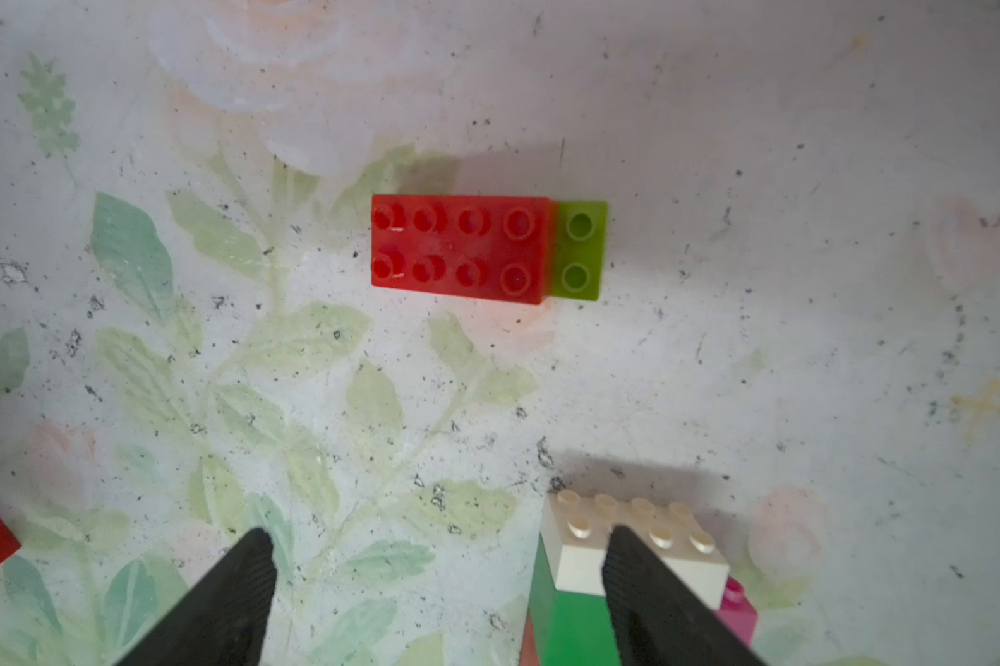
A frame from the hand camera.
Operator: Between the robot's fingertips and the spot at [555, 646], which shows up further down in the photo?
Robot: The spot at [555, 646] is further down in the photo.
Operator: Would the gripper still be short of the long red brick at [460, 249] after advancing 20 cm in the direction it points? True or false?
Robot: False
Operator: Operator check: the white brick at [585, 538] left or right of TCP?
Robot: Right for the white brick at [585, 538].
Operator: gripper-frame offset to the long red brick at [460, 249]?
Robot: Go 0.6 cm right, 3.9 cm up and 7.3 cm forward.
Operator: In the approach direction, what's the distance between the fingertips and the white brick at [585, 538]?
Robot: About 4.7 cm.
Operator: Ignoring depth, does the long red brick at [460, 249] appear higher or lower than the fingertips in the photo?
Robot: The long red brick at [460, 249] is higher in the photo.
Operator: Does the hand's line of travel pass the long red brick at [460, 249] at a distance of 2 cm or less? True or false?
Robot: False
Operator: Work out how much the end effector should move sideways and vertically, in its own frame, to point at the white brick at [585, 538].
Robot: Aligning the claw with the white brick at [585, 538] in the gripper's frame takes 5.6 cm right and 6.2 cm down.
